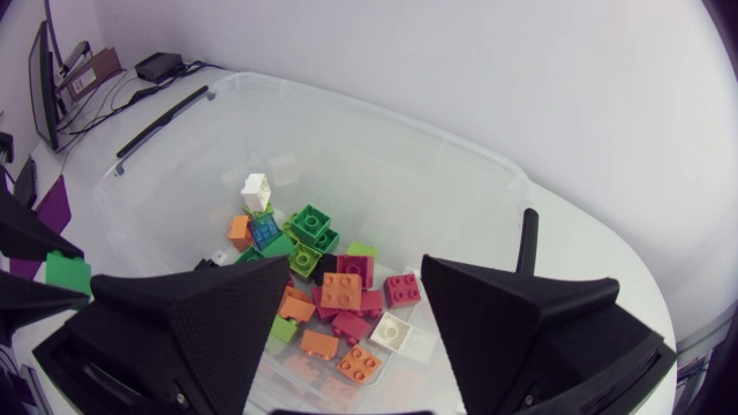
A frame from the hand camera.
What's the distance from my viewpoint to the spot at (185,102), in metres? 0.184 metres.
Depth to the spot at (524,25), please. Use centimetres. 25.9 centimetres.
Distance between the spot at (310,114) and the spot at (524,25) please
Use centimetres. 32.7 centimetres.
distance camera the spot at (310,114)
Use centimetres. 21.0 centimetres.
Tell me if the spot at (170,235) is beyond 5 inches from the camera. Yes.
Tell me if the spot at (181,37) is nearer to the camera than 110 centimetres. Yes.
